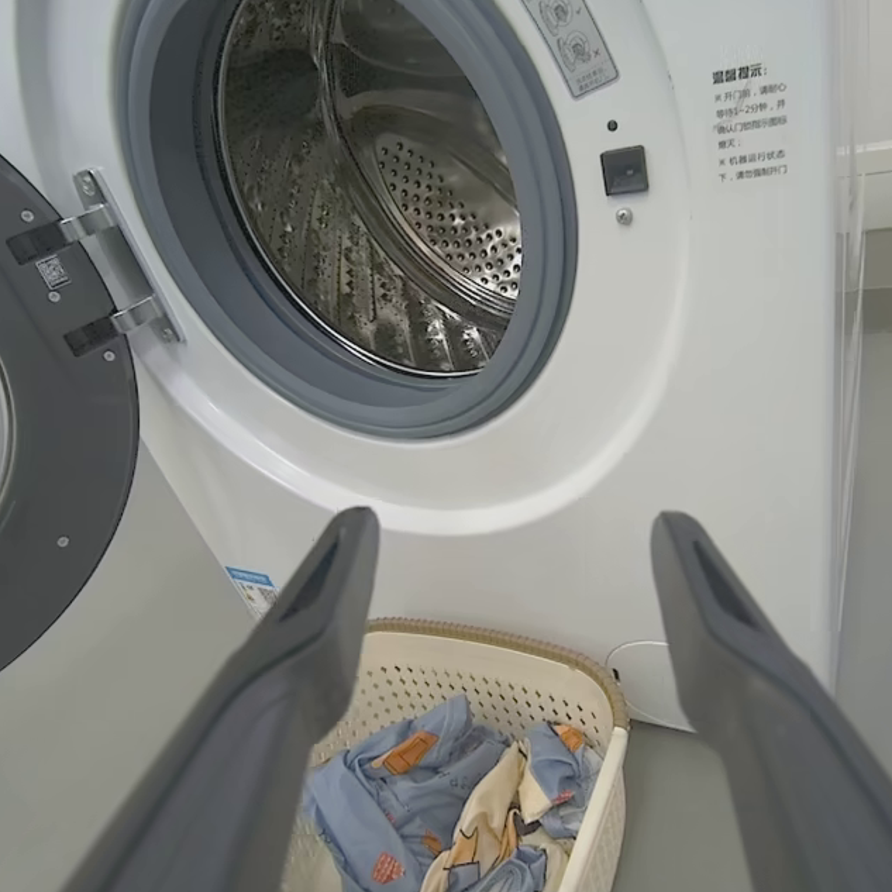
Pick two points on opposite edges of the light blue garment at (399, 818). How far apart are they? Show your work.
Real span ≈ 12.2 cm
Endpoints: (334, 856), (495, 763)
Span in pixels = √((495 − 334)² + (856 − 763)²) = 186 px
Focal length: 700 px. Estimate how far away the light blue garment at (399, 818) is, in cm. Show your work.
Depth = focal length × real span / span in pixels = 700 × 12.2 / 186 = 45.9 cm
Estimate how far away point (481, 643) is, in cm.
51.5
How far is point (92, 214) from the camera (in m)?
0.466
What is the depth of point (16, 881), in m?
0.572
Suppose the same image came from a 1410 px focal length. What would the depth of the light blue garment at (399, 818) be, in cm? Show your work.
Depth = focal length × real span / span in pixels = 1410 × 12.2 / 186 = 92.5 cm
